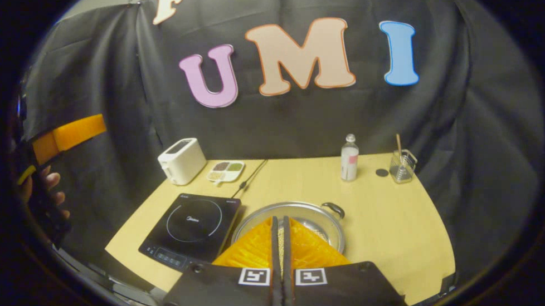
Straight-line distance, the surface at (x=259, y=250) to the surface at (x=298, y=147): seventy-four centimetres.
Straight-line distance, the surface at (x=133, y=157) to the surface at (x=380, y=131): one hundred twenty-seven centimetres.
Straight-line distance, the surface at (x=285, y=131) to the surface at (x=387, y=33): sixty-seven centimetres.
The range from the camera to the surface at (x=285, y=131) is seventy-eight centimetres.
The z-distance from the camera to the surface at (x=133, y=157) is seventy-eight centimetres.
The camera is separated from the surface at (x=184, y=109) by seventy-eight centimetres.
